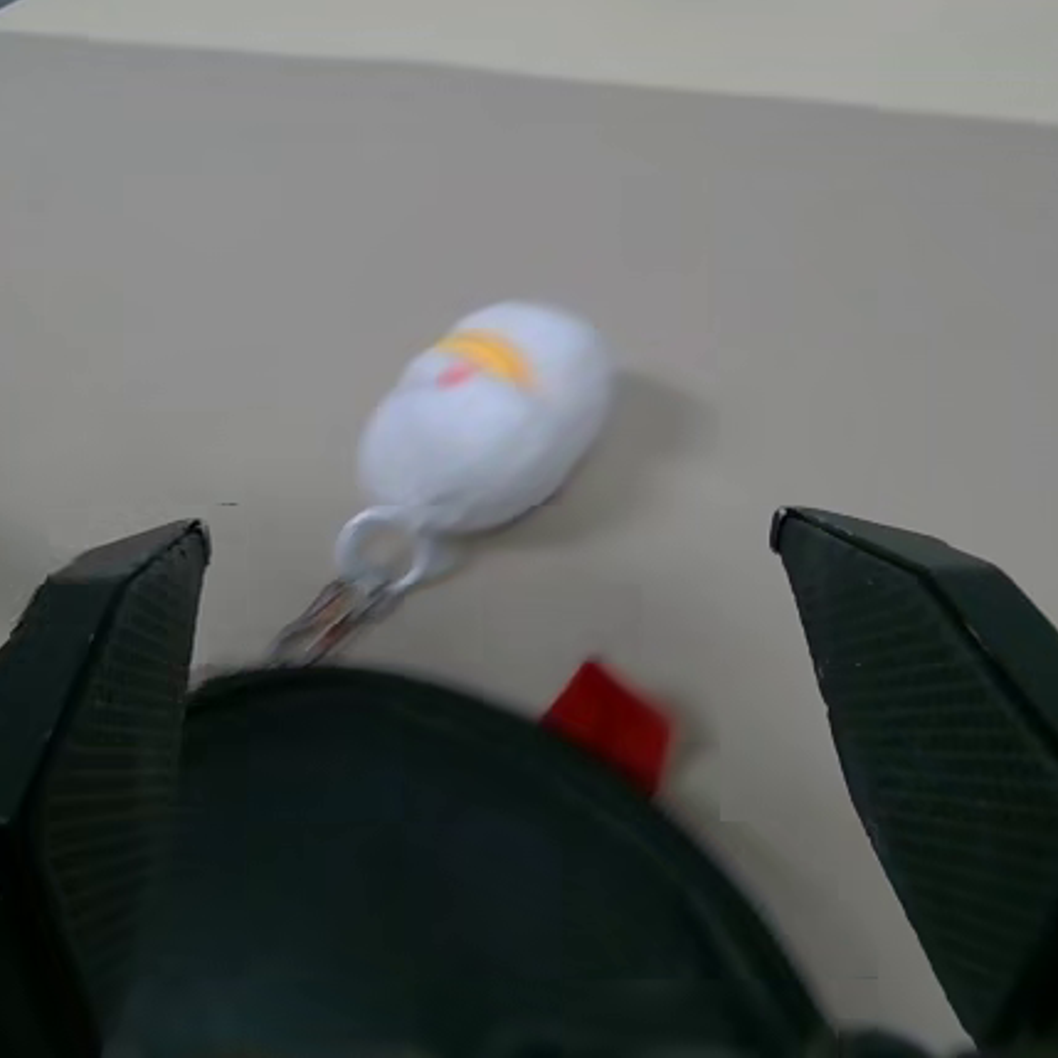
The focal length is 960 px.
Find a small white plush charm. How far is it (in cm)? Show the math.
Position in the image: (494, 415)
Edges: (341, 542), (598, 333)
Span in pixels = sqrt((598 - 341)^2 + (542 - 333)^2) = 331 px
Actual span: about 8.4 cm
Depth = focal length * actual span / span in pixels = 960 * 8.4 / 331 = 24.4 cm
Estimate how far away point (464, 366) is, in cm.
23.5
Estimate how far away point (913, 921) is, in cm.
7.7
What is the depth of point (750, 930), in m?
0.151
